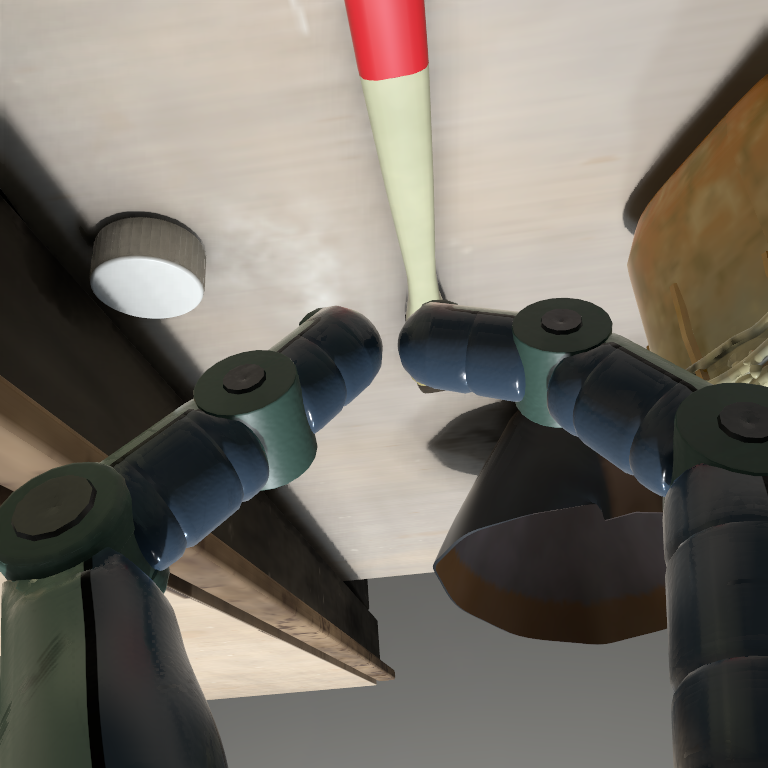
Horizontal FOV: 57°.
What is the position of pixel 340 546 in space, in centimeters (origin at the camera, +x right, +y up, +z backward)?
(-3.3, -12.4, -53.8)

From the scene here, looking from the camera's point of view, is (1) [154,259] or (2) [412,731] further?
(2) [412,731]

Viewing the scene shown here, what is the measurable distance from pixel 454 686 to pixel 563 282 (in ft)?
3.673

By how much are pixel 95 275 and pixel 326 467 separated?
0.683 feet

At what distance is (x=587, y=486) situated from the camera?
0.949 ft

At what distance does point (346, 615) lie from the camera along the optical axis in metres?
0.644

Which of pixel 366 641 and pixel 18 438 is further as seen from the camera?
pixel 366 641

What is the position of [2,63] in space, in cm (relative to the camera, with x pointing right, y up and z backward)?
(-8.1, 6.8, -14.9)

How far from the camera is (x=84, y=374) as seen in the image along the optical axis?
213 millimetres

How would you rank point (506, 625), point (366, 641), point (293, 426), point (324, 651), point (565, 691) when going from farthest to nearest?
1. point (565, 691)
2. point (366, 641)
3. point (324, 651)
4. point (506, 625)
5. point (293, 426)

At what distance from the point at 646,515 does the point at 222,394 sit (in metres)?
0.377

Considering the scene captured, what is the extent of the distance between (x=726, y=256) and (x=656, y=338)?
0.031 meters

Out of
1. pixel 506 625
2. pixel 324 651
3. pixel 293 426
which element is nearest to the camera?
pixel 293 426

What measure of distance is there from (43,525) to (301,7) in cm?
12.1

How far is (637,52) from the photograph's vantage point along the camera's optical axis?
15.8 cm

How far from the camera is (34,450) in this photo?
15.7 cm

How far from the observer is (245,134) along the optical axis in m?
0.171

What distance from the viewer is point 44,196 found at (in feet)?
0.606

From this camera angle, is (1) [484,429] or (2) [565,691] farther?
(2) [565,691]

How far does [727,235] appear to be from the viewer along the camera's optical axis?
162 millimetres

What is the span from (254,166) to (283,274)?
4.7 cm

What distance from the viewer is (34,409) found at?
0.513 feet

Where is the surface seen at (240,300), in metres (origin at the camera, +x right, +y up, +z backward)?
(-0.048, 0.028, -0.234)
